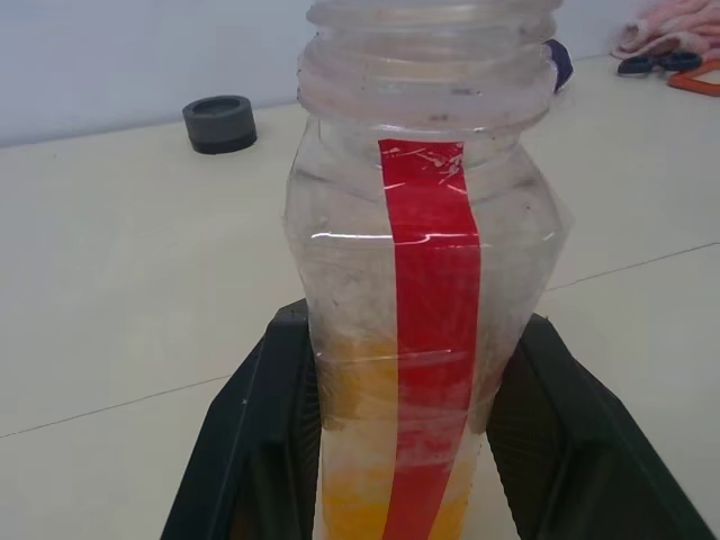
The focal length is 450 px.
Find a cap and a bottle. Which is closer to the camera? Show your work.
Cap: pixel (218, 123), depth ≈ 42.6 cm
Bottle: pixel (425, 230), depth ≈ 6.1 cm
Comparison: 6.1 < 42.6
Closer: bottle
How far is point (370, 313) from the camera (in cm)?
6.4
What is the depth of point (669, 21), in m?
0.57
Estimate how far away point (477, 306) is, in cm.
6.2
